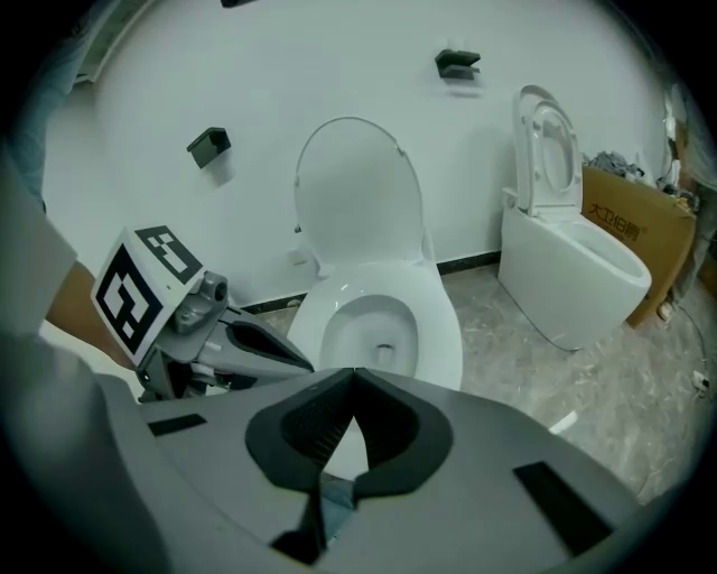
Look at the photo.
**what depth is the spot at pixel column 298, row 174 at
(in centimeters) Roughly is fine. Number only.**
42

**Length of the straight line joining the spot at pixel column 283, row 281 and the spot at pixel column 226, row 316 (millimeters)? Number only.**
929

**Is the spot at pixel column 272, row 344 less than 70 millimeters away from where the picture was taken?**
nope

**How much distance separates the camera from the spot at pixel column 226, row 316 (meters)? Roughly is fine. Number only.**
0.14

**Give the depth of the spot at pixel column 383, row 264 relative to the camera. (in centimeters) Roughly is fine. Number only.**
47

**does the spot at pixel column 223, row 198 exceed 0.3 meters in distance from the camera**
yep

